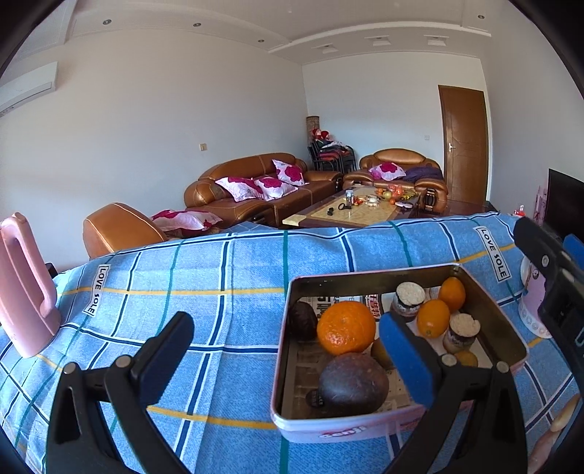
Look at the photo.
Please tell me the depth of the pink tin at 330,430 as seen from the camera. Measure in metres. Digits only.
=> 0.10
I need to know which is nearer the camera, the blue checked cloth at 219,277 or the spot at pixel 464,346.
=> spot at pixel 464,346
What is the distance between the blue checked cloth at 219,277 and the pink tin at 330,430, measured point to point? Measure in metres. Digits only.
=> 0.22
